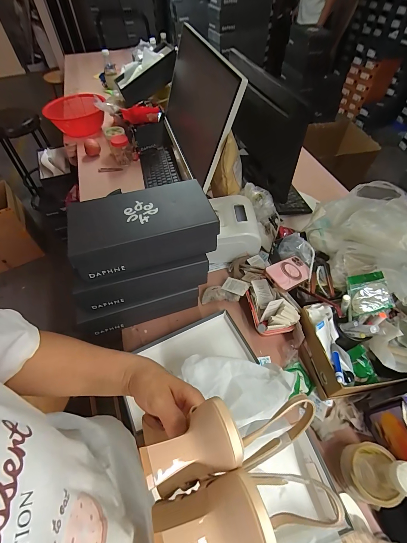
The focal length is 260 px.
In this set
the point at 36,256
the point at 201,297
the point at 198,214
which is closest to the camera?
the point at 198,214

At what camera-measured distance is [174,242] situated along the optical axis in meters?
0.54

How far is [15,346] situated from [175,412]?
0.683 ft

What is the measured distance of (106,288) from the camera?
0.55 m

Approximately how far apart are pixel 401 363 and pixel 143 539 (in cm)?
54.8

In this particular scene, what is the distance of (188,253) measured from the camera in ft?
1.92

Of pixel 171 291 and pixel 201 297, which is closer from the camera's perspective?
pixel 171 291

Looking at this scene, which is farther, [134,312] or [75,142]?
[75,142]

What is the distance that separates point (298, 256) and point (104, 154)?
95.4 cm

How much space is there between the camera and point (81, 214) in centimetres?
53.0

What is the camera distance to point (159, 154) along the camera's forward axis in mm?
1141

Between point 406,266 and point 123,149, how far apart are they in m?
1.07

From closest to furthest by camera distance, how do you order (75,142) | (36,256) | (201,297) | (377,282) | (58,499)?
(58,499), (377,282), (201,297), (75,142), (36,256)

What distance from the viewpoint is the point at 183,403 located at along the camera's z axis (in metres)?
0.28

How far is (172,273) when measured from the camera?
22.89 inches

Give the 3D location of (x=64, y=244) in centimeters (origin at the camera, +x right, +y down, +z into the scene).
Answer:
(-98.6, -19.2, 183.6)

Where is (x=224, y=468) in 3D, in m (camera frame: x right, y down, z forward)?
(0.017, 0.159, 0.209)

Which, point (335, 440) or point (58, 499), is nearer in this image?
point (58, 499)

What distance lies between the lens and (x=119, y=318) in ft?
2.10

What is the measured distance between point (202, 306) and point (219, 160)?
16.67 inches

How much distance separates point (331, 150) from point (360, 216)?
1.15 m

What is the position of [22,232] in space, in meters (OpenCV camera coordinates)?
(-1.051, -0.225, 1.508)

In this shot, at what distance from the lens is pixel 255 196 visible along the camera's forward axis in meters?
0.85
